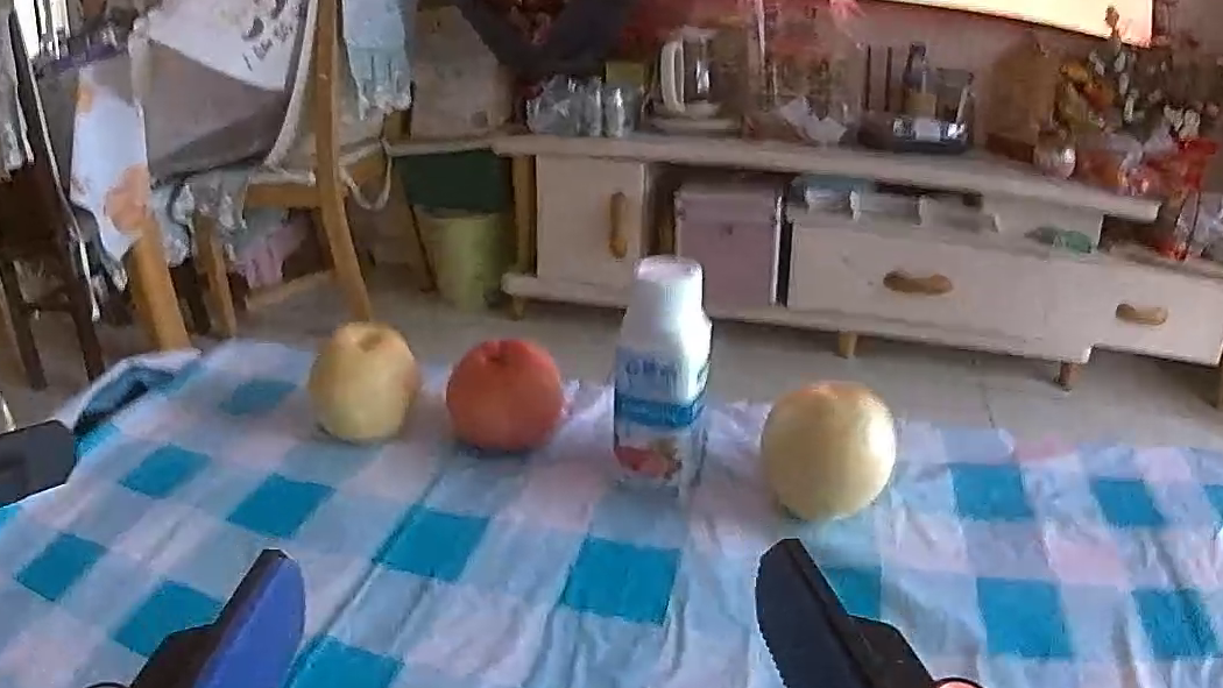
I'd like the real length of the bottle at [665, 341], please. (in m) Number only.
0.133
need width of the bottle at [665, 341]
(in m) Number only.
0.051
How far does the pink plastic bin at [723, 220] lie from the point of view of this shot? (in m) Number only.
1.356
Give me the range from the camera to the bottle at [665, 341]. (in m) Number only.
0.373
